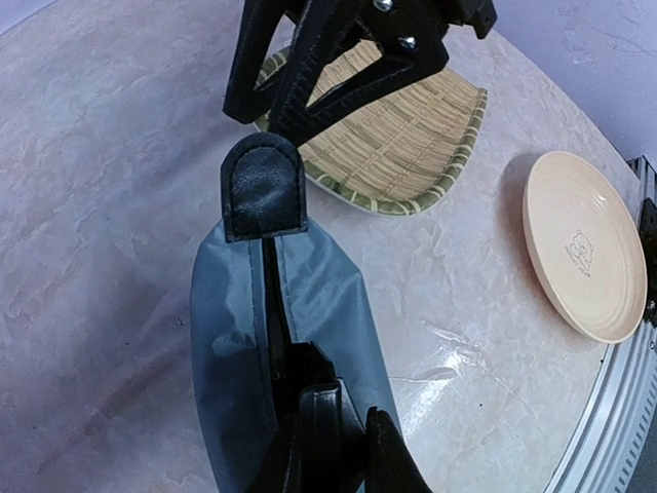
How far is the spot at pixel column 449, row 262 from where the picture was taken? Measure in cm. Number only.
26.4
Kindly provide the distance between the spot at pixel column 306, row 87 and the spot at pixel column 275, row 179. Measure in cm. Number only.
3.3
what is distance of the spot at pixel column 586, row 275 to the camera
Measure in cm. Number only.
29.4
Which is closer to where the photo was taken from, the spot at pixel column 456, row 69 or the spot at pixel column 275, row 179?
spot at pixel column 275, row 179
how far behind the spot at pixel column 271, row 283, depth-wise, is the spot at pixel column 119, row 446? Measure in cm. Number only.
3.8
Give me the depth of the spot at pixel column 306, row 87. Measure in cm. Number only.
11.5
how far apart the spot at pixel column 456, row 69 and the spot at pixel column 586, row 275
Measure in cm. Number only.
26.3
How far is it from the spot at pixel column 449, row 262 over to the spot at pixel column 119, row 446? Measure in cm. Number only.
25.8
